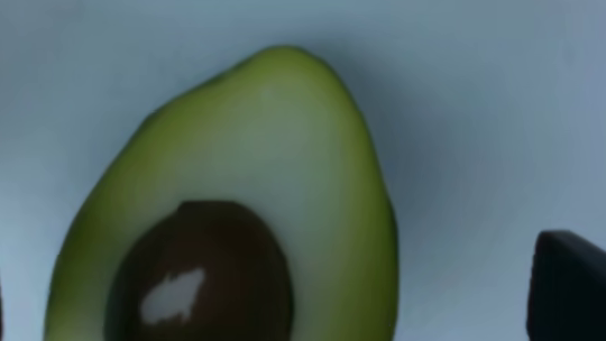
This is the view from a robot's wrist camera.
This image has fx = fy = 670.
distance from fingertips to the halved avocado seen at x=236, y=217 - 1.2 cm
